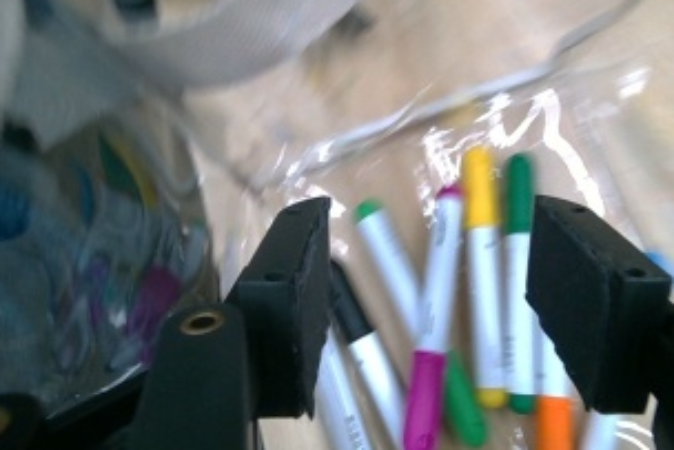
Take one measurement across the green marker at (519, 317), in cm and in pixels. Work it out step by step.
True span ~ 13.3 cm
Endpoints: (518, 154), (521, 413)
Span in pixels = sqrt((521 - 518)**2 + (413 - 154)**2) = 259 px
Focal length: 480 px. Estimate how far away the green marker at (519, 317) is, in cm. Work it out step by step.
Distance = focal length * true span / span in pixels = 480 * 13.3 / 259 = 24.6 cm
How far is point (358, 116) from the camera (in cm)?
29.0
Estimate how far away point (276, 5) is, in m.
0.13
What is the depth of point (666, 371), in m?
0.07
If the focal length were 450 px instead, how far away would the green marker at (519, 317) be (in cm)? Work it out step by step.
Distance = focal length * true span / span in pixels = 450 * 13.3 / 259 = 23.1 cm
